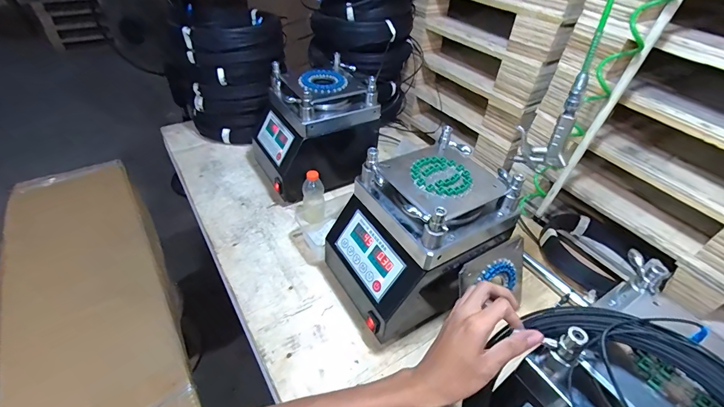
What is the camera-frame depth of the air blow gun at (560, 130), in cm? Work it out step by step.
Edge pixels: (581, 70), (555, 168)
Actual span across the view ≈ 17.1 cm
Span in the image = √((581 - 555)² + (168 - 70)²) = 101 px
Focal length ≈ 350 px
Distance from the camera = focal length × actual span / span in the image = 350 × 17.1 / 101 = 59.3 cm
